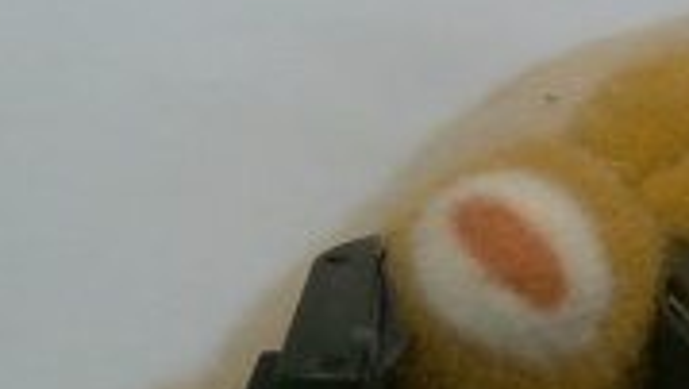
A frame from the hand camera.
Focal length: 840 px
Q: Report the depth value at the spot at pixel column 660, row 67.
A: about 11.4 centimetres
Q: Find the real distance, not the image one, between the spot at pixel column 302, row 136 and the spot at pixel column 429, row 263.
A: about 8.7 centimetres
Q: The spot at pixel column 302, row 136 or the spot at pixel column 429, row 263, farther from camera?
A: the spot at pixel column 302, row 136
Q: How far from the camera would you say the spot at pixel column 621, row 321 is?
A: about 8.6 centimetres
